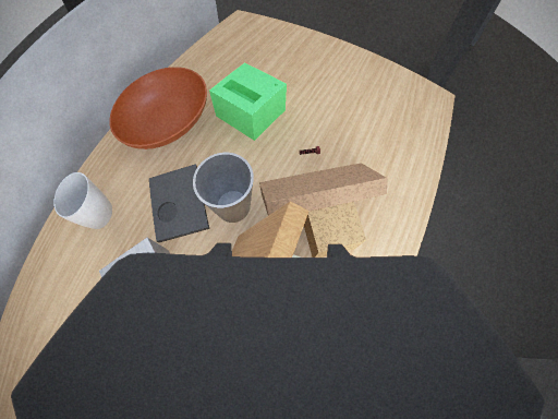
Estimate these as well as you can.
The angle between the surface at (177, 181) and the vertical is 90°.
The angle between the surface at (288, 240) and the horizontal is 19°.
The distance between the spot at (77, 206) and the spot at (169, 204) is 17 cm.
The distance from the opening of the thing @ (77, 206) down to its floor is 8 cm.
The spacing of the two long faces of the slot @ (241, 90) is 2 cm.
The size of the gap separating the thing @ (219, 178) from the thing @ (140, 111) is 10 cm.
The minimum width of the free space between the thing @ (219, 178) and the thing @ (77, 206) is 16 cm.
